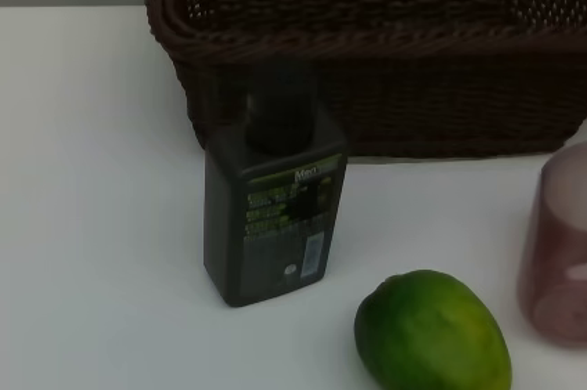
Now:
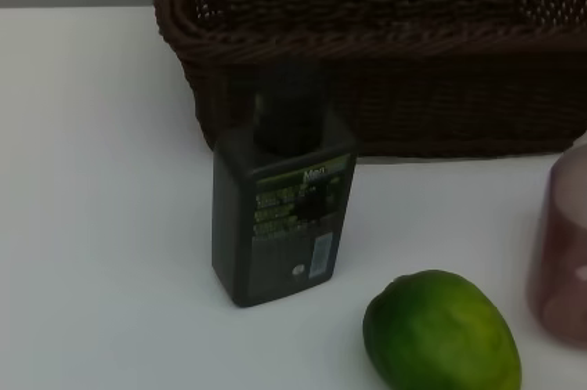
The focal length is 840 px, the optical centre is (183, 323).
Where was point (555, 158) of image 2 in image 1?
[546, 158]
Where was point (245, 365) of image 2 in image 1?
[237, 365]
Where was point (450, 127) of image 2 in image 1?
[442, 128]
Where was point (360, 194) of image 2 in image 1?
[352, 194]
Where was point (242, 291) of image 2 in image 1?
[234, 291]
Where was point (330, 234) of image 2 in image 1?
[321, 234]
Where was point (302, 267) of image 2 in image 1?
[294, 267]
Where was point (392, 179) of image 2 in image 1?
[384, 179]
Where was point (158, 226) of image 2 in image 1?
[150, 225]
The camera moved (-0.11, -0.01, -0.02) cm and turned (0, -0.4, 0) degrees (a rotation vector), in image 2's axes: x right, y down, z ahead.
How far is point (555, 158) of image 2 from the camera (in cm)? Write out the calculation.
Match in image 1: (546, 158)
Lens distortion: small
Without the rotation = (546, 158) rotated by (0, 0.4, 0) degrees = (553, 157)
Parallax in x = 553 - 555 = -2 px, too small to triangulate
Estimated depth ≈ 46.6 cm
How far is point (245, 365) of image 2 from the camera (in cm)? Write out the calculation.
Match in image 1: (237, 365)
Lens distortion: small
Without the rotation = (237, 365) rotated by (0, 0.4, 0) degrees = (243, 365)
Parallax in x = 243 - 245 = -2 px, too small to triangulate
Estimated depth ≈ 38.0 cm
